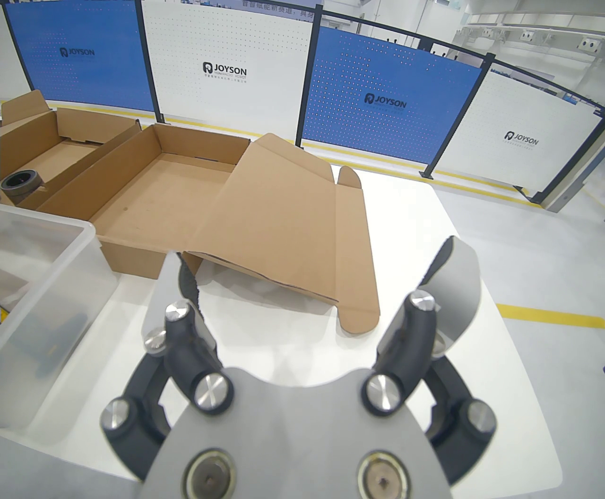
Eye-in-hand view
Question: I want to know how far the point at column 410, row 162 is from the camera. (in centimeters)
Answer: Along the camera's viewing axis, the point at column 410, row 162 is 250.1 cm out.

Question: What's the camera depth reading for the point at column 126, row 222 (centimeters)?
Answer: The z-distance from the camera to the point at column 126, row 222 is 35.1 cm.

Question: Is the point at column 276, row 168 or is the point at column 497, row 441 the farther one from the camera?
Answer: Checking the point at column 276, row 168 against the point at column 497, row 441, the farther from the camera turns out to be the point at column 276, row 168.

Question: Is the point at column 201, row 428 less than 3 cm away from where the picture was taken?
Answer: no

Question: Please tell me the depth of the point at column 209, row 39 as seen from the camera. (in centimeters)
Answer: Relative to the camera, the point at column 209, row 39 sits at a depth of 182.3 cm.

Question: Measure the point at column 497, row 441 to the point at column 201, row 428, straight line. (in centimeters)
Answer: The actual distance between the point at column 497, row 441 and the point at column 201, row 428 is close to 34.4 cm.

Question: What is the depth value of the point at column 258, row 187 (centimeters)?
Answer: The z-distance from the camera to the point at column 258, row 187 is 38.0 cm.

